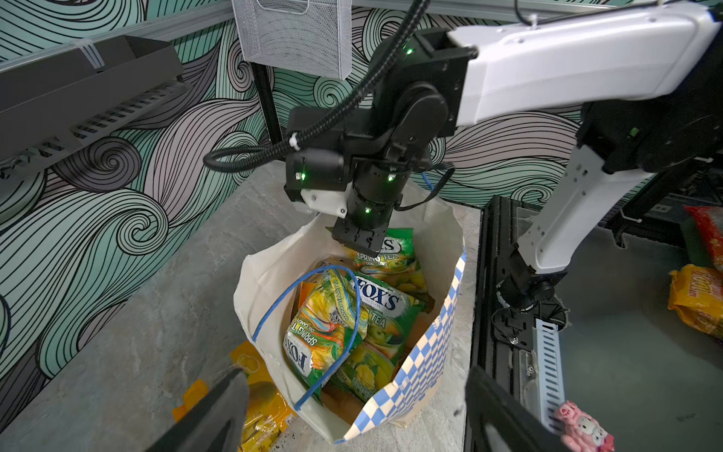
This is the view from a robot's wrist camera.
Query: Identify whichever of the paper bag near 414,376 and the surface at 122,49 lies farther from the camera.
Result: The surface at 122,49, I'd say.
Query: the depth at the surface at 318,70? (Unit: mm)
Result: Its depth is about 594 millimeters.
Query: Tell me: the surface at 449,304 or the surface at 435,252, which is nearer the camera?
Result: The surface at 449,304 is closer to the camera.
